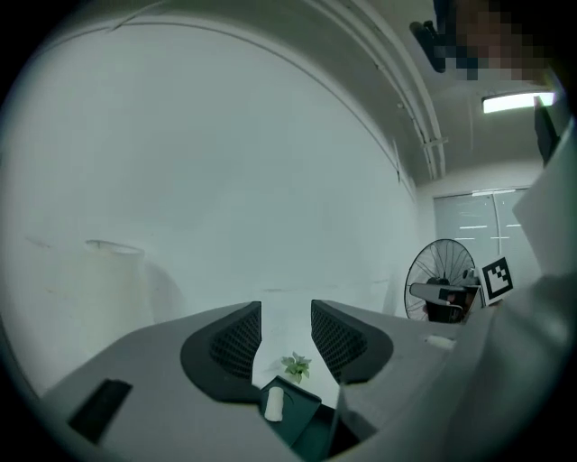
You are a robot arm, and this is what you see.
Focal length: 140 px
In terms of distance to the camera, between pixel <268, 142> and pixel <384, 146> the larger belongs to pixel <384, 146>.
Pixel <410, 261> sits 143 cm from the camera.
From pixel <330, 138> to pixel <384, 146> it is 98 cm.
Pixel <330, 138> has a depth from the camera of 58 cm.
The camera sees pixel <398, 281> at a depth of 110 cm.
